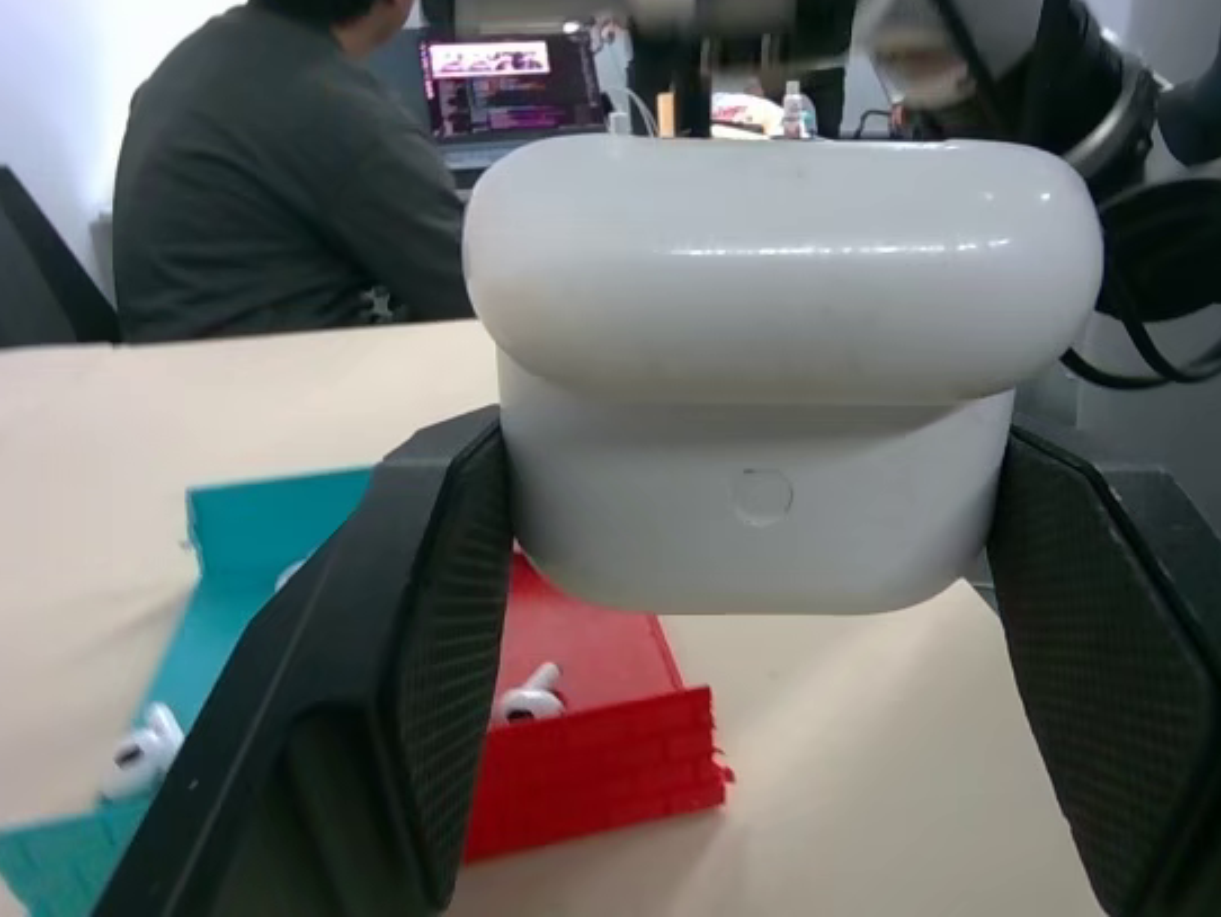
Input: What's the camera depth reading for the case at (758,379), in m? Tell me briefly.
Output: Roughly 0.076 m from the viewpoint.
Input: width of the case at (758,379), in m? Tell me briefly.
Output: About 0.050 m across.
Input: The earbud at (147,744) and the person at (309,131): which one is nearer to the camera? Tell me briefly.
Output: The earbud, by the look of it.
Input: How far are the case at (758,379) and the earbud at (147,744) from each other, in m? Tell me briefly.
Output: Approximately 0.229 m.
